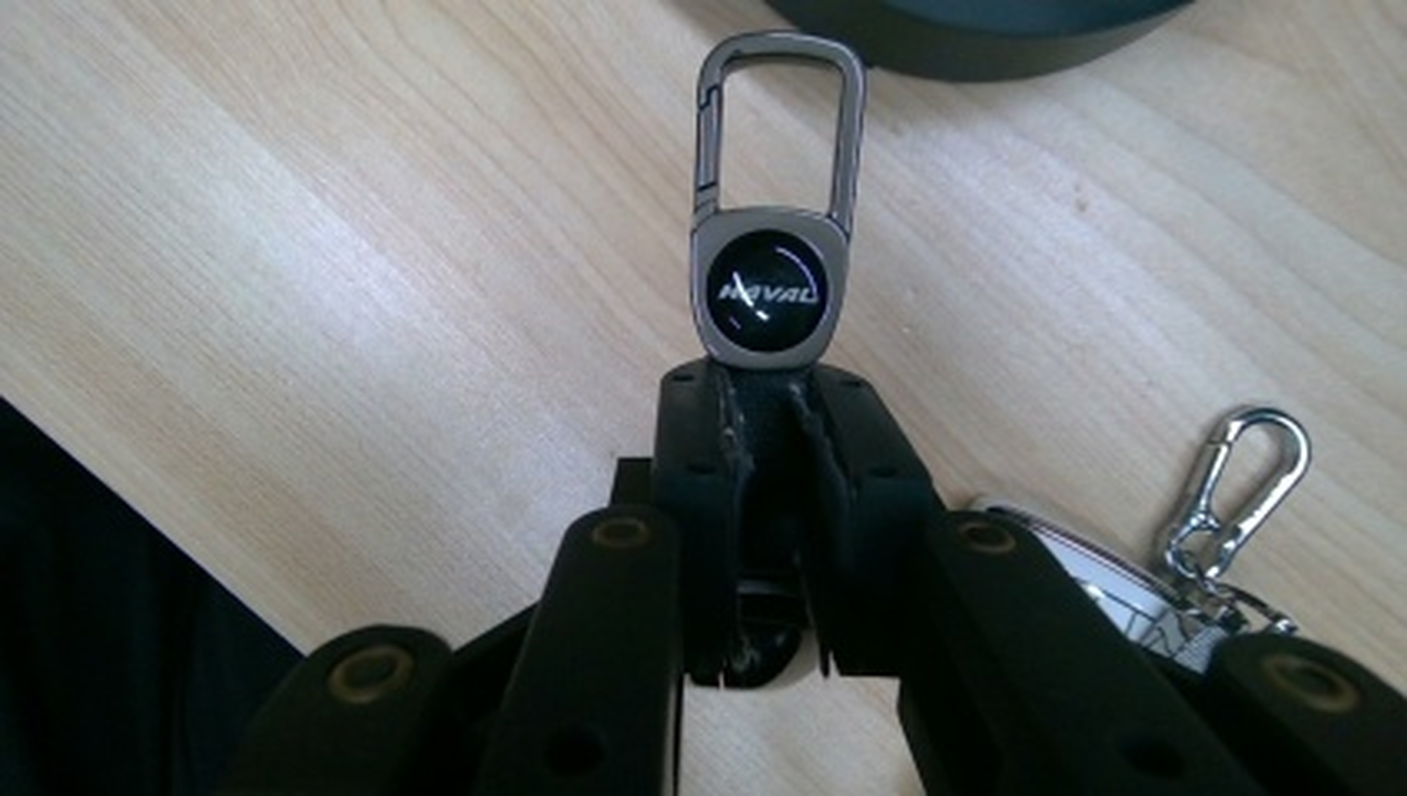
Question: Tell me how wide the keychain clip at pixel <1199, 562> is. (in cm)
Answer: 2.1 centimeters or so.

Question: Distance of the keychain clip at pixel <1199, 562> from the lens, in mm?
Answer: It's 176 millimeters away.

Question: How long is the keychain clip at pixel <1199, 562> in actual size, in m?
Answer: It's 0.046 meters long.

